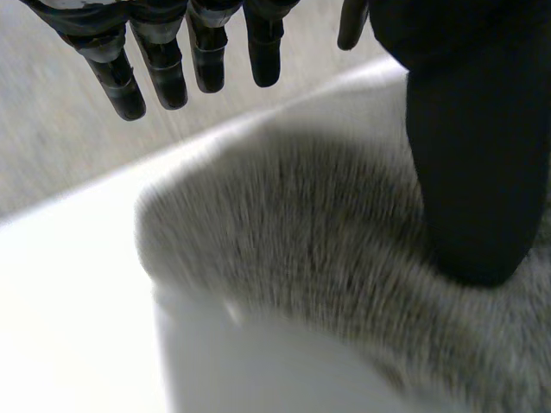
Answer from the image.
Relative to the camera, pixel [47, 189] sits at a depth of 59 cm.
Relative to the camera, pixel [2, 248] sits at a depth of 51 cm.
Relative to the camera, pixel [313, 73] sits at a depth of 76 cm.
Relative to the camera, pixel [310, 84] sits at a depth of 76 cm.
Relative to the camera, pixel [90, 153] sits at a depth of 60 cm.
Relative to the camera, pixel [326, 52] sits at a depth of 76 cm.
